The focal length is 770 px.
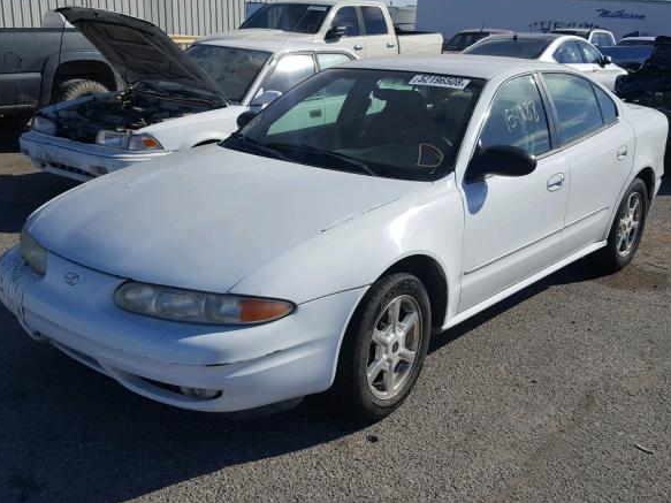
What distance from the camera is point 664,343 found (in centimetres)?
454

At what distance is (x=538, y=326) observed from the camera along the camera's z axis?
467 cm

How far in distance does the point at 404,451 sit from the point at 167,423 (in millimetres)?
1053

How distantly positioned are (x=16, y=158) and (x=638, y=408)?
7.48 meters

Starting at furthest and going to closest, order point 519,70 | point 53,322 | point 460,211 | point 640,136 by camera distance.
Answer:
point 640,136 > point 519,70 > point 460,211 > point 53,322

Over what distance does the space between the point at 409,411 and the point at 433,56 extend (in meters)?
2.36

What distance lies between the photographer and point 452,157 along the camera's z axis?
151 inches

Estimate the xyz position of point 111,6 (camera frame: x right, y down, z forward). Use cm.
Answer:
(-444, -485, 1505)

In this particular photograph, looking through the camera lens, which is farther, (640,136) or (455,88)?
(640,136)

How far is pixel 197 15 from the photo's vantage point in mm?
16764

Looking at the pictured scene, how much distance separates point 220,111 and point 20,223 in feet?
6.27

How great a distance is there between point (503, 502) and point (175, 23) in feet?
49.5

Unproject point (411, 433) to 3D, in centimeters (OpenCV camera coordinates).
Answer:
(34, 82, 344)

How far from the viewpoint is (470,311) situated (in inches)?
157

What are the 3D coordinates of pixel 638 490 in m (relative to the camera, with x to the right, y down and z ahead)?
(1.22, 0.96, 3.11)

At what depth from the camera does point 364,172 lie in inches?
150

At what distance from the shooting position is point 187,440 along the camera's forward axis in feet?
10.8

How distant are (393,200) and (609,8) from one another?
3638cm

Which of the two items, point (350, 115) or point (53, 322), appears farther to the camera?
point (350, 115)

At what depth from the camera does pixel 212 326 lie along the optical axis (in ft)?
9.46

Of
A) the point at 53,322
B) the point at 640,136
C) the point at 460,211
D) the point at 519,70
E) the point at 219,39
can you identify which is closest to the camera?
the point at 53,322

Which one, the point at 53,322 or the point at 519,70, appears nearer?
the point at 53,322

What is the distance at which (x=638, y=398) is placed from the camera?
3.87m
